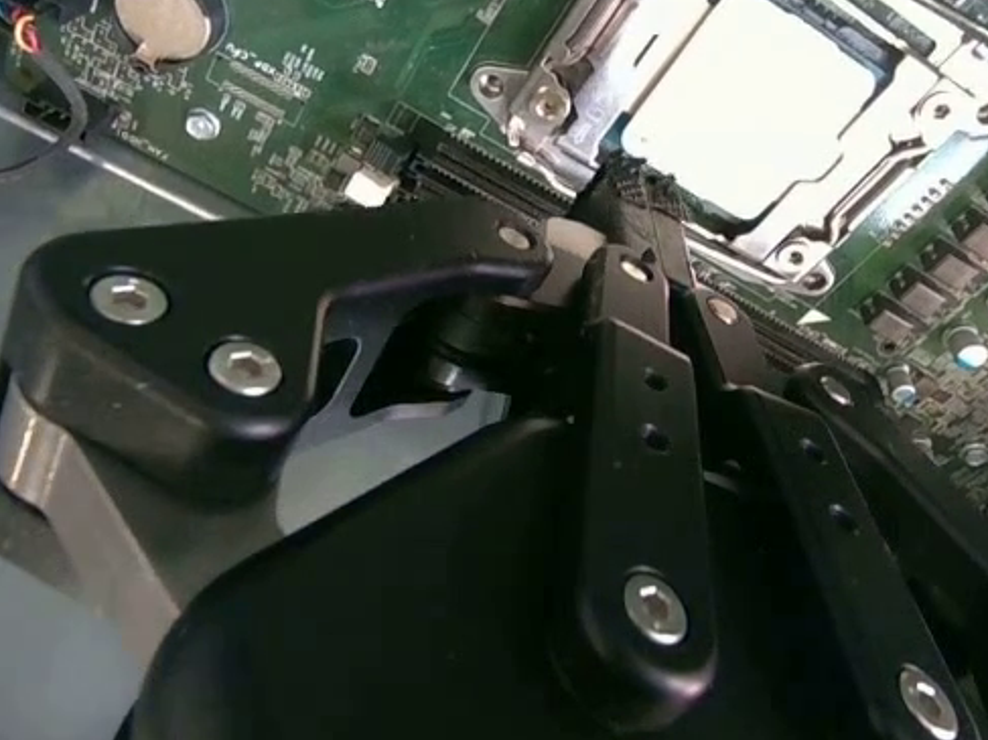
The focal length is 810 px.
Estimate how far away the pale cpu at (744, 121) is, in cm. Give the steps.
True size: about 4.3 cm
Edges: (692, 194), (812, 28)
Size in pixels = sqrt((812 - 692)^2 + (194 - 28)^2) = 205 px
Depth = focal length * true size / size in pixels = 810 * 4.3 / 205 = 17.0 cm
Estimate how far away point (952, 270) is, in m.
0.191
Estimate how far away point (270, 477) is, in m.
0.071
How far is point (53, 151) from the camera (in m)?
0.169
